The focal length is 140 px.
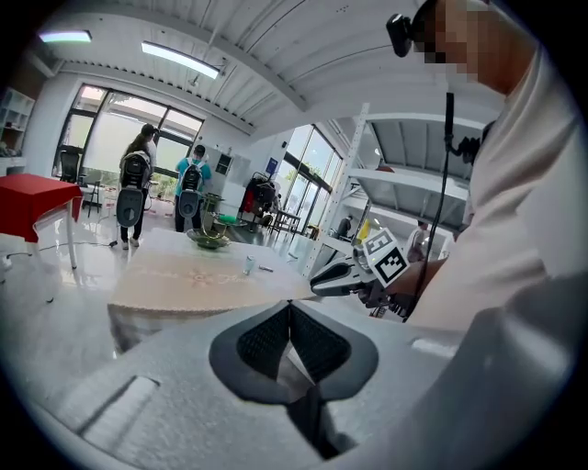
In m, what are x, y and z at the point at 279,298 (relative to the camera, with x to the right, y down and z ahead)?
(-0.045, 0.256, 0.510)

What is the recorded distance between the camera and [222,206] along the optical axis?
294.3cm

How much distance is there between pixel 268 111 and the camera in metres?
2.338

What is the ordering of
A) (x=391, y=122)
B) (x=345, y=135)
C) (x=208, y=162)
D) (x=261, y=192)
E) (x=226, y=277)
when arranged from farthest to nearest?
(x=345, y=135), (x=261, y=192), (x=208, y=162), (x=391, y=122), (x=226, y=277)

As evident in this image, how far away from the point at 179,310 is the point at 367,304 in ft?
1.509

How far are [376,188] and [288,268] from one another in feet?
2.557

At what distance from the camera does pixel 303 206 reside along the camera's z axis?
5458mm

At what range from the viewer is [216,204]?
2843 millimetres

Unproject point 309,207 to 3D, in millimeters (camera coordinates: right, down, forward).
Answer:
(739, -1060, 5706)

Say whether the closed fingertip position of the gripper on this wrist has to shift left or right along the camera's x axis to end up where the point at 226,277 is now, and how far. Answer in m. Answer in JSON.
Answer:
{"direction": "left", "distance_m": 0.263}

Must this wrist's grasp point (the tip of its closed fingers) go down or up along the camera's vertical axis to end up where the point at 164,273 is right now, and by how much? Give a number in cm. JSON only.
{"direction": "down", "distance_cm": 8.0}

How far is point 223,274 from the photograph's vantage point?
20.54 inches

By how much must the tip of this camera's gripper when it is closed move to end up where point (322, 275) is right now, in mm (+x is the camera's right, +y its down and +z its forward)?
(64, 44, 195)

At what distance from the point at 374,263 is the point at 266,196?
11.451 ft

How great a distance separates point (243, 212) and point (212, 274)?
129.43 inches

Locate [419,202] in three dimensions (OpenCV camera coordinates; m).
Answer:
(0.826, -0.200, 0.700)

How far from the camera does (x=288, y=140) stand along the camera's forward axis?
12.886 ft

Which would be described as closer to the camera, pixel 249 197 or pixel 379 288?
pixel 379 288

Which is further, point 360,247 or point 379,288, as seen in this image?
point 360,247

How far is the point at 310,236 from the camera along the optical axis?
5.841m

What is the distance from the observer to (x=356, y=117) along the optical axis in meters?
3.902

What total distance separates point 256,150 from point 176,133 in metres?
2.056

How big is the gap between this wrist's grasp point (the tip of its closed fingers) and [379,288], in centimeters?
20.5

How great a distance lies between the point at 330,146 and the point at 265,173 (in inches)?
144.75

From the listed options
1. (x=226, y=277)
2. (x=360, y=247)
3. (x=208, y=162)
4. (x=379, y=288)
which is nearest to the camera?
(x=379, y=288)

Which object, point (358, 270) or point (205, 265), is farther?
point (205, 265)

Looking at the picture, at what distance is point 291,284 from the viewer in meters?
0.660
